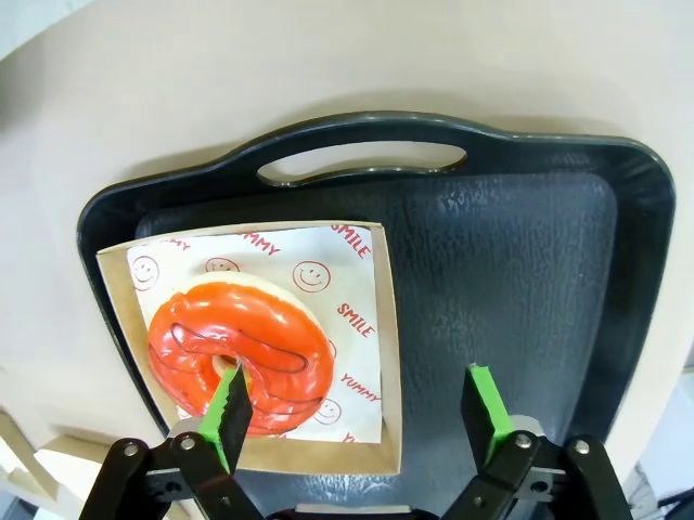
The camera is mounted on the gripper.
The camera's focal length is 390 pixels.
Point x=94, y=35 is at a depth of 14.2 centimetres.
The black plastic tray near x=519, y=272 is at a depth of 18.0 centimetres.
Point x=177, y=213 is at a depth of 17.8 centimetres.
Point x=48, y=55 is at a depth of 14.5 centimetres.
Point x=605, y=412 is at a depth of 19.3 centimetres.
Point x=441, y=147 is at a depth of 15.5 centimetres.
